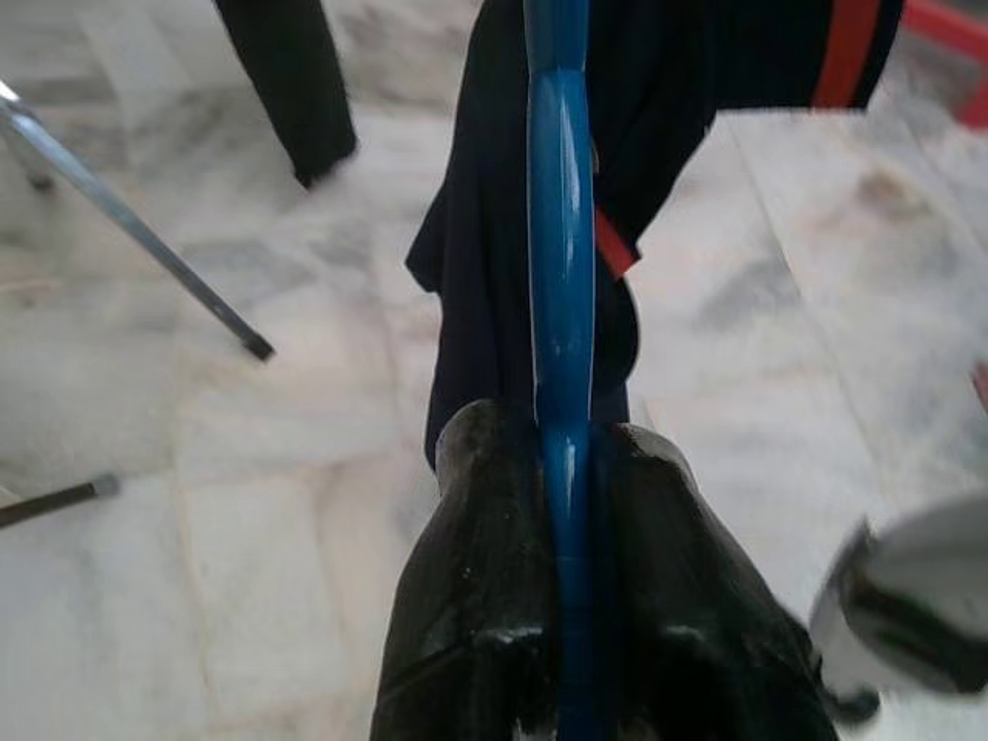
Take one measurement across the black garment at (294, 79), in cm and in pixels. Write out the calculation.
Physical size: about 11.2 cm
Edges: (260, 94), (338, 61)
Size in the image = sqrt((338 - 260)^2 + (94 - 61)^2) = 85 px
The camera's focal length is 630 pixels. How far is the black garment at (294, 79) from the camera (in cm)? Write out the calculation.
Depth = focal length * physical size / size in the image = 630 * 11.2 / 85 = 83.0 cm
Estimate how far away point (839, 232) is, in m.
0.968
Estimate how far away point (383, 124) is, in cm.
104.5
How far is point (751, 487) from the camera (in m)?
0.803
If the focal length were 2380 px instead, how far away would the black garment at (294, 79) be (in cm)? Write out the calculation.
Depth = focal length * physical size / size in the image = 2380 * 11.2 / 85 = 313.6 cm
